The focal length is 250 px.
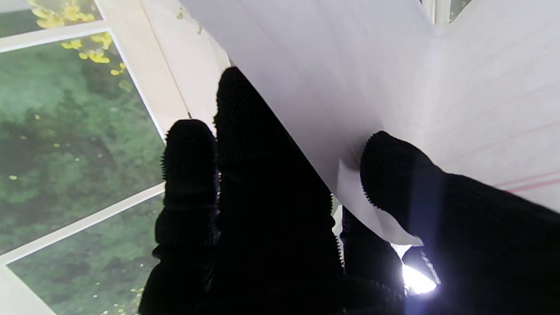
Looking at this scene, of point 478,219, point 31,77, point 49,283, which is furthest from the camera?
point 49,283

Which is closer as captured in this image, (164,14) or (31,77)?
(31,77)

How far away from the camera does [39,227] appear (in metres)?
0.306

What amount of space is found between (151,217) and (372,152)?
1.214 feet

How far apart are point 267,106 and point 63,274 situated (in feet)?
1.342

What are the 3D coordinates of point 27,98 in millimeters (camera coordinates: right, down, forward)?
(-276, -64, 275)

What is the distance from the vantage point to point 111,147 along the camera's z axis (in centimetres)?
32.4

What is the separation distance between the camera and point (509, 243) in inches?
1.98

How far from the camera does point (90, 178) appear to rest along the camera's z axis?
0.319 meters

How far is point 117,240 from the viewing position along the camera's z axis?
353 mm

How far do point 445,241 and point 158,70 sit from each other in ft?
1.227

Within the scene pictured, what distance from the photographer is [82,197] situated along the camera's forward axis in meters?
0.319

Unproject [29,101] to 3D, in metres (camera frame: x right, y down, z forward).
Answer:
(-0.274, -0.061, 0.276)

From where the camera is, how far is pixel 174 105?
14.22 inches

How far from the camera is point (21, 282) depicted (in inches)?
12.37

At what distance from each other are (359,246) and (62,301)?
1.397 feet

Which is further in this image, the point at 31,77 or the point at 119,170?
the point at 119,170

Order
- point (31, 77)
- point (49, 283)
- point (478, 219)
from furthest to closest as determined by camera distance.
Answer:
point (49, 283), point (31, 77), point (478, 219)

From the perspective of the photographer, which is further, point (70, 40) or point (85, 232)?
point (85, 232)

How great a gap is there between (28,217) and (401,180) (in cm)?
40.6

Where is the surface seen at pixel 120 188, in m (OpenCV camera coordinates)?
(-0.212, 0.041, 0.339)

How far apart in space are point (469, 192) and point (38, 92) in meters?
0.390

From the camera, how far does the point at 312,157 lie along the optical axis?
0.093 meters
